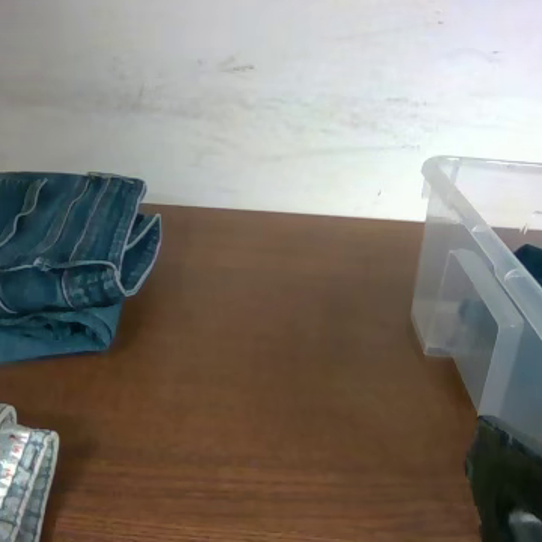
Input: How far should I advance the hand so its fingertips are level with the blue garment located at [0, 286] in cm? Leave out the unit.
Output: 23.5
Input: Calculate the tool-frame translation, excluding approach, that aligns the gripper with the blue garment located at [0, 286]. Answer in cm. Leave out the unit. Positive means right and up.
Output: (-16.7, -9.0)
